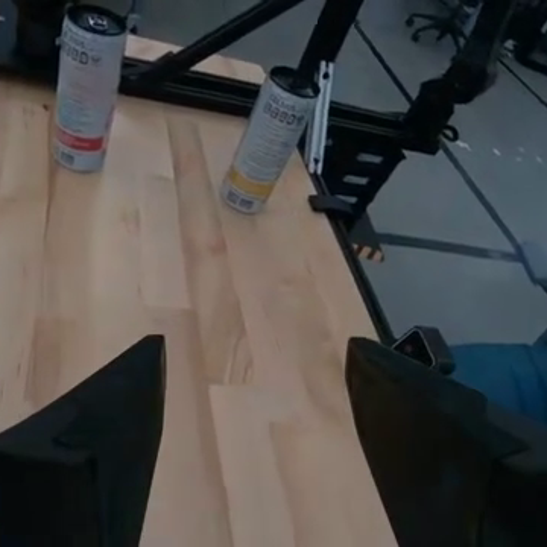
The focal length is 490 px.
1. Tell me the sideways distance I'd have to cover to line up with the red-and-silver can at (93, 28).
Left: 5.0 inches.
2. Estimate how much forward motion is left before the fingertips come level with the red-and-silver can at (93, 28).
Around 15.1 inches.
3. Looking at the wrist feed, should the fingers be moved up or down to point at the red-and-silver can at (93, 28)?
Up.
